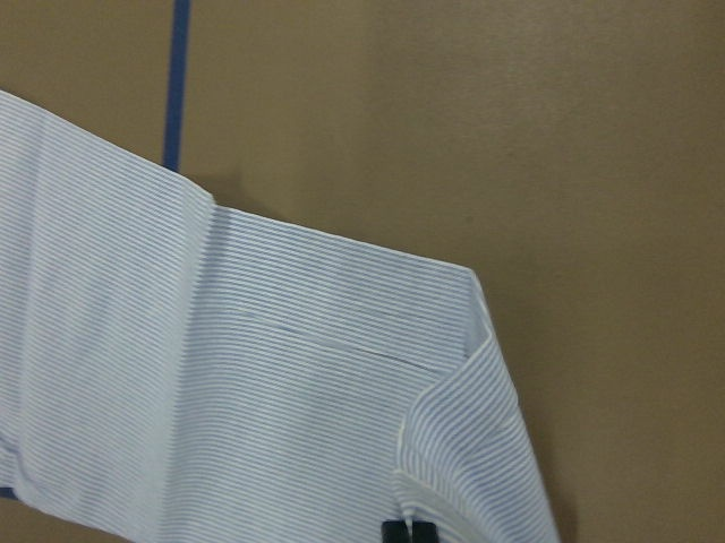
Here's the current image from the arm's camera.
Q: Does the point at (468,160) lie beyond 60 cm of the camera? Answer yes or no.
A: No
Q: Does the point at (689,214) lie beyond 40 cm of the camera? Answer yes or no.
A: No
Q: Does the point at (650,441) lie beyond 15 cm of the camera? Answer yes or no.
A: Yes
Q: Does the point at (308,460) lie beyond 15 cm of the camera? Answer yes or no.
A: Yes
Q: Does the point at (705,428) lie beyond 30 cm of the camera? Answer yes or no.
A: No
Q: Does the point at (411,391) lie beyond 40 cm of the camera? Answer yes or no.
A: No
